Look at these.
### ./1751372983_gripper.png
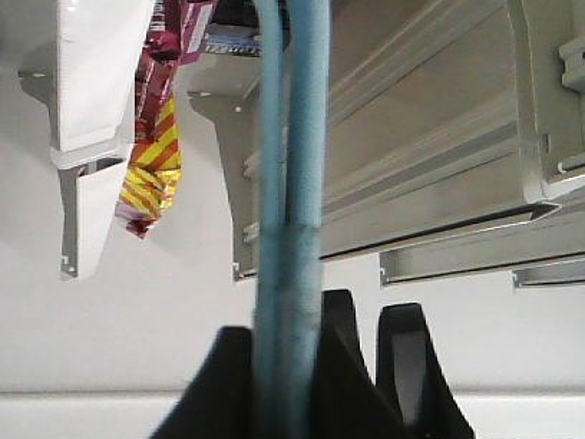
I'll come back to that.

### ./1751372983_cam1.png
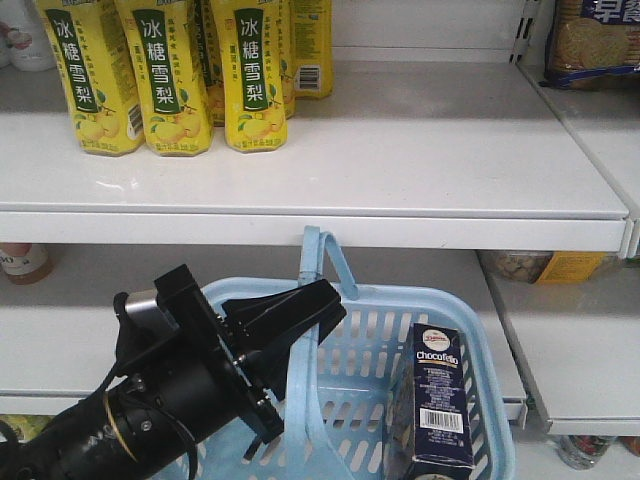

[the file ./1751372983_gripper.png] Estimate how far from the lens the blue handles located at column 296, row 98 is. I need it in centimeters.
10.4 cm

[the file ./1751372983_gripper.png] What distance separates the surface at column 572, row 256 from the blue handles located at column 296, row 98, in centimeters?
87.3 cm

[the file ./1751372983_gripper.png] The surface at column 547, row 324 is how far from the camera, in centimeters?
163.1 cm

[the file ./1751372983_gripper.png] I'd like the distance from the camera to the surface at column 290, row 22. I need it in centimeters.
10.1 cm

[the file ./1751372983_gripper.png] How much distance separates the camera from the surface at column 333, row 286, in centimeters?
145.6 cm

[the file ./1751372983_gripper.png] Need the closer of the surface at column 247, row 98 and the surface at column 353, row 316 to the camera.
The surface at column 353, row 316

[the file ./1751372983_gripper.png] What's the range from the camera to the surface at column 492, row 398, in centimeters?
158.4 cm

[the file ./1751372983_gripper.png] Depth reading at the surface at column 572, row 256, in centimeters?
90.0 cm

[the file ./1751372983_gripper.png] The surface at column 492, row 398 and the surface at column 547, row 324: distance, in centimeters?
21.2 cm

